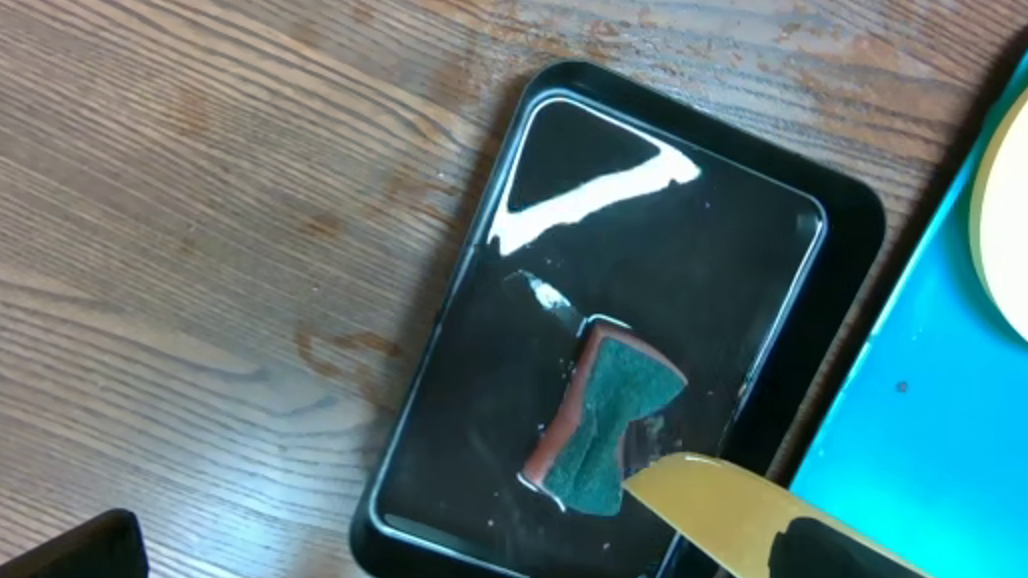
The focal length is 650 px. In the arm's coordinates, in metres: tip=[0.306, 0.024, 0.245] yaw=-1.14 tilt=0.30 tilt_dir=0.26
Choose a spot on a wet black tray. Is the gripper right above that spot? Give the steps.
Wet black tray: pixel (417, 481)
Going straight down, the gripper lands at: (434, 304)
Gap right in the picture: about -0.009 m
Gap up in the picture: about -0.099 m
Picture right, in the arm's axes = (cos(yaw), sin(yaw)) = (cos(-1.14), sin(-1.14)) = (0.418, -0.909)
Picture up, in the arm's axes = (-sin(yaw), cos(yaw)) = (0.909, 0.418)
Move = gap right * picture right + gap up * picture up = -0.009 * (0.418, -0.909) + (-0.099) * (0.909, 0.418) = (-0.094, -0.033) m
New position = tip + move = (0.306, 0.024) + (-0.094, -0.033) = (0.212, -0.009) m
Length of the move = sqrt((-0.094)^2 + (-0.033)^2) = 0.100 m
Lined up (within 0.02 m)? 0.100 >= 0.02, so no
